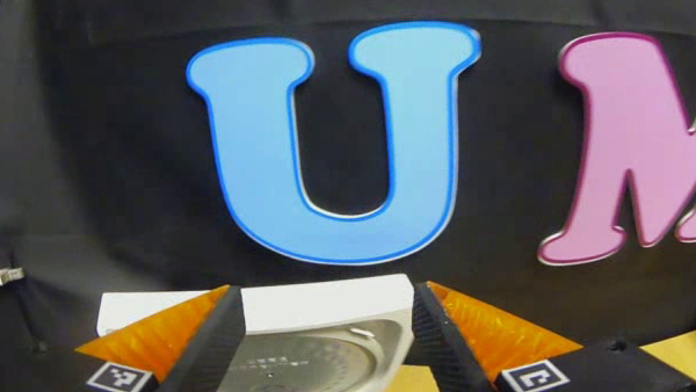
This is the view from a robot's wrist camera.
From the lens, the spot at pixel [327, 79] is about 37.4 centimetres away.
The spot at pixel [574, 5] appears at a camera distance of 27.7 centimetres.
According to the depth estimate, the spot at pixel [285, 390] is 31.1 centimetres from the camera.
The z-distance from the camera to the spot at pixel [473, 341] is 10.6 centimetres.
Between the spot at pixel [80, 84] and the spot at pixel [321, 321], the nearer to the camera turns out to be the spot at pixel [321, 321].
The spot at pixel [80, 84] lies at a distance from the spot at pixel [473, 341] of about 63.9 centimetres.
